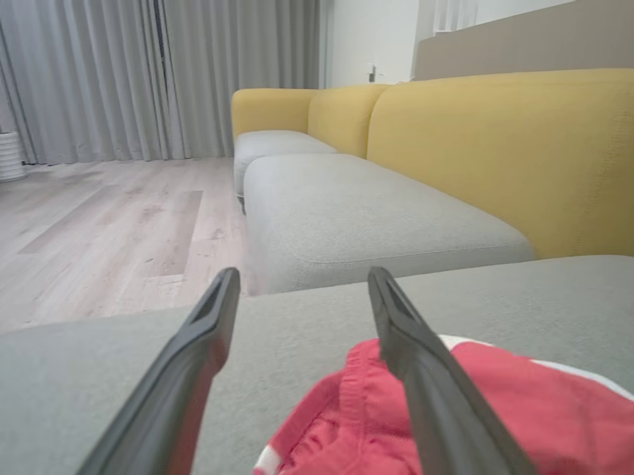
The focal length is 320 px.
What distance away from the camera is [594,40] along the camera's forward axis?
0.914 m

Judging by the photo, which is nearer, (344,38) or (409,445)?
(409,445)

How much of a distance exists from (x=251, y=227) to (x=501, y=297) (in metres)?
0.800

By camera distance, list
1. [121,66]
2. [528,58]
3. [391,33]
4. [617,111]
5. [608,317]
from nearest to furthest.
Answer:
1. [608,317]
2. [617,111]
3. [528,58]
4. [391,33]
5. [121,66]

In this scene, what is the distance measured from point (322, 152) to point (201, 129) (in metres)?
2.162

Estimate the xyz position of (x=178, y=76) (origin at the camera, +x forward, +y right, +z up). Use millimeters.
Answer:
(3117, -1346, 1575)

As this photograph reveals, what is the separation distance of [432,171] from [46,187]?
265.8 centimetres

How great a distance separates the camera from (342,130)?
1925 millimetres

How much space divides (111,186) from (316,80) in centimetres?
230.6

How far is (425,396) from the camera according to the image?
2.52 inches

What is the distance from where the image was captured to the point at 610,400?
0.180 m

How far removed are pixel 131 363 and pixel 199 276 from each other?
2.981 ft

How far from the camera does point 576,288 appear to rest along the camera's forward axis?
431mm

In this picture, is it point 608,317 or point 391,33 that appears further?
point 391,33

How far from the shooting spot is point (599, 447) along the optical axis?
6.37 inches

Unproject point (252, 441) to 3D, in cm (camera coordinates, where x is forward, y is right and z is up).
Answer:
(21.3, -4.4, -14.1)

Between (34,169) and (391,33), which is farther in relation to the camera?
(34,169)

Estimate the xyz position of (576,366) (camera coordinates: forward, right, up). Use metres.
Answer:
(0.285, 0.231, -0.115)

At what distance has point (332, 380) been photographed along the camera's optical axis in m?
0.223

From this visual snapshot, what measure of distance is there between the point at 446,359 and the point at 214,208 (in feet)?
6.245

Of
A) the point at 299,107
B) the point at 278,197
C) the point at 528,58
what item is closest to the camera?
the point at 278,197

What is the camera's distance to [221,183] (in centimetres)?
241.7

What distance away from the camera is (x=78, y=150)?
10.085 ft
